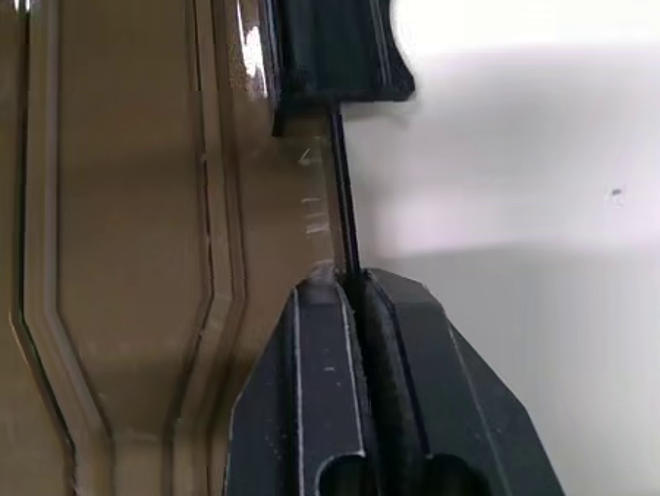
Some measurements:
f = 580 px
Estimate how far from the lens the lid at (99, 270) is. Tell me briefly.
100 mm or so.
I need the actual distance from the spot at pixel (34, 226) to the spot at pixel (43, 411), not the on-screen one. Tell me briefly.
Straight line: 33 mm.
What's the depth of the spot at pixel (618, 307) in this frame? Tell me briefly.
Around 124 mm.
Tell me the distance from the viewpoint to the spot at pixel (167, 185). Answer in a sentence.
The spot at pixel (167, 185) sits about 108 mm away.
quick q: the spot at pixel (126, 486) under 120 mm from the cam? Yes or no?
Yes
